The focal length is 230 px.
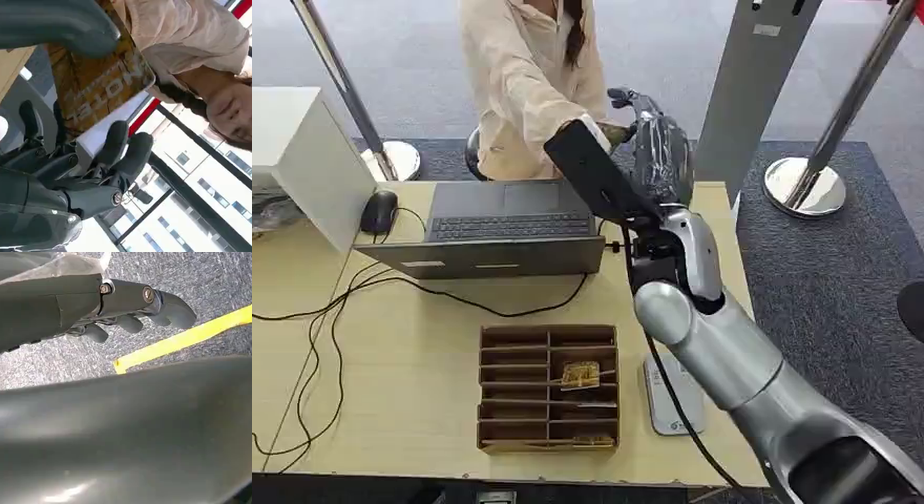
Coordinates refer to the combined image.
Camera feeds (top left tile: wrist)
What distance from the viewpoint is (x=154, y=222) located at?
321.1 cm

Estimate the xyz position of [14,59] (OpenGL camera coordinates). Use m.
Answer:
(-0.273, 0.163, -0.525)

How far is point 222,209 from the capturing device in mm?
2939

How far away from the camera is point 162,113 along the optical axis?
3493 millimetres

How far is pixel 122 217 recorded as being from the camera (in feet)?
11.222

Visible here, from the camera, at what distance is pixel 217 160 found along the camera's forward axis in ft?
9.957

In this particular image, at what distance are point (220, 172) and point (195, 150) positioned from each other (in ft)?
1.341

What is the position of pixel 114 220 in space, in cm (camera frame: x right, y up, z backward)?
(-18.0, -144.1, -345.2)

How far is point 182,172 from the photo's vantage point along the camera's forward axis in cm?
323.3

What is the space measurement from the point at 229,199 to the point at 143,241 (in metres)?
1.274

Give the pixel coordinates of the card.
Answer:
(98, 79)

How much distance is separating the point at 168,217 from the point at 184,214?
0.213 meters

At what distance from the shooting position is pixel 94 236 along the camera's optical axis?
3292mm

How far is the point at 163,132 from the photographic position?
347.2 cm

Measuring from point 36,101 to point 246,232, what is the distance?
2.817 meters
